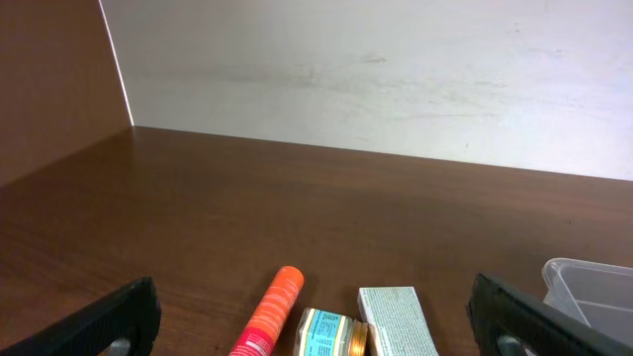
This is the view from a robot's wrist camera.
- How far must the end effector travel sideways and vertically to aim directly at the orange tube @ (260, 334)? (in m)
- 0.043 m left / 0.143 m down.
- How far must the end effector travel sideways and vertically to aim directly at the jar @ (330, 334)? (in m)
- 0.010 m right / 0.137 m down.
- From the tips of the fingers, how far forward along the approach axis is the container @ (589, 286)? (in m)
- 0.136 m.
- lateral offset of the container @ (589, 286) from the gripper fingers? (in m)
- 0.236 m right.
- Forward gap along the gripper's axis between gripper tips and the jar @ (330, 334)? (in m)
- 0.092 m.
